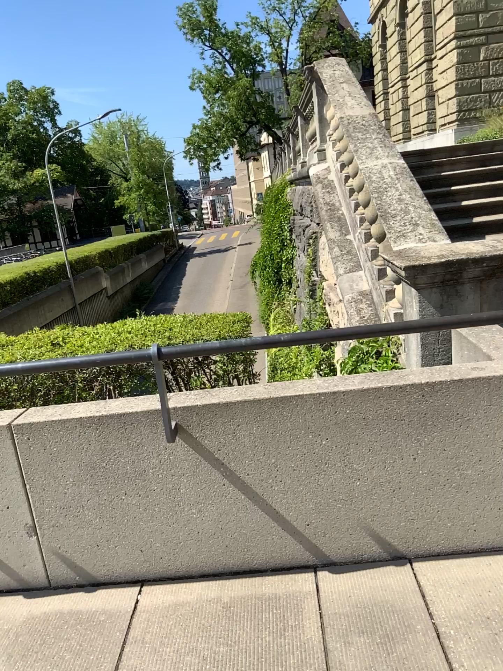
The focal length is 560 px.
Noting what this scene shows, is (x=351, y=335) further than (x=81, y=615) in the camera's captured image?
No

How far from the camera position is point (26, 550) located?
2.38 meters

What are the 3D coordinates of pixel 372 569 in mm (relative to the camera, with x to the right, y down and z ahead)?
(499, 986, 2285)

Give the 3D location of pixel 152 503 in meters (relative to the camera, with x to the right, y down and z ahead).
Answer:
(-0.41, 0.73, 2.32)

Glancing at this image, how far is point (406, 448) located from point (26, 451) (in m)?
1.54

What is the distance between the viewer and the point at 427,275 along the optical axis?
2.95 m

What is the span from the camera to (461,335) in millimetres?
2553

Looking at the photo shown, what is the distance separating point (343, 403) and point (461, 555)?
831 mm

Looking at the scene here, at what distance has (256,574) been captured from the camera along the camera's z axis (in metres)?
2.35

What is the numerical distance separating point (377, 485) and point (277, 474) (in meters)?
0.41

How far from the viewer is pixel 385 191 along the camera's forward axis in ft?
12.3

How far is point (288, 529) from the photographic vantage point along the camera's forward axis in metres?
2.34

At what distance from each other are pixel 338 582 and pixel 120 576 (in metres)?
0.93

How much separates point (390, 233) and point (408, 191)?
0.43 meters

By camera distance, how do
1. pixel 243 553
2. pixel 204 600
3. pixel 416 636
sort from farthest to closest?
1. pixel 243 553
2. pixel 204 600
3. pixel 416 636

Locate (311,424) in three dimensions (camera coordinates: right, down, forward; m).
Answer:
(0.25, 0.39, 2.23)

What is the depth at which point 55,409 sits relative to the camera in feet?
7.31

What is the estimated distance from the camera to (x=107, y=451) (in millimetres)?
2256

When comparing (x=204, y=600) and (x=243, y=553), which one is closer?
(x=204, y=600)

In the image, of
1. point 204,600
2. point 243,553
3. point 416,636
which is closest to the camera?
point 416,636

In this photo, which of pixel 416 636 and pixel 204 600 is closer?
pixel 416 636

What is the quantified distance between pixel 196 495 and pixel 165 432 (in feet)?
1.00

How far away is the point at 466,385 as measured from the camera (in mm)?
2186
